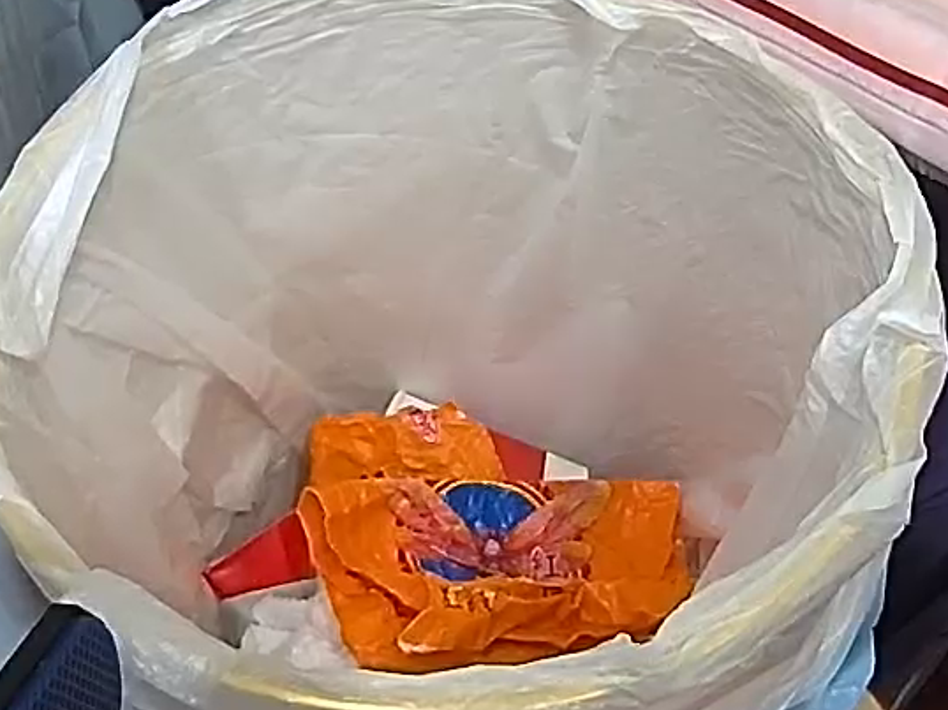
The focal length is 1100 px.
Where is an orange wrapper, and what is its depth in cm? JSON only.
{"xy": [443, 562], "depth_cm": 38.5}
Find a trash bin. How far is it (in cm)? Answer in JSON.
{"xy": [501, 182], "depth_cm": 39.5}
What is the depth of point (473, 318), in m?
0.44
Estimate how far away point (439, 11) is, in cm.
35.0
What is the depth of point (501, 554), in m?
0.40
